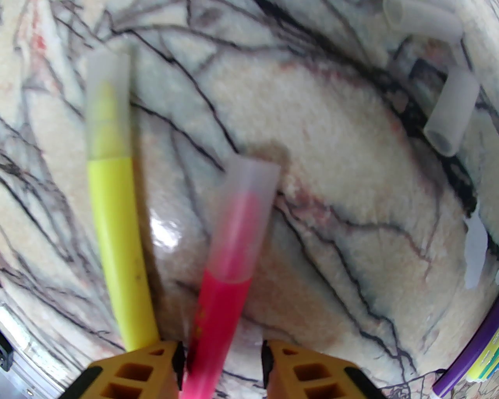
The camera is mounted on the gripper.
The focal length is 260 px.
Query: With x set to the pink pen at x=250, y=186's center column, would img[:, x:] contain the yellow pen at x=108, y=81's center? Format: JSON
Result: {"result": "no"}
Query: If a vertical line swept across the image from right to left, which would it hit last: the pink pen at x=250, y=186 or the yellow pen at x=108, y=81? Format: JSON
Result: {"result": "the yellow pen"}
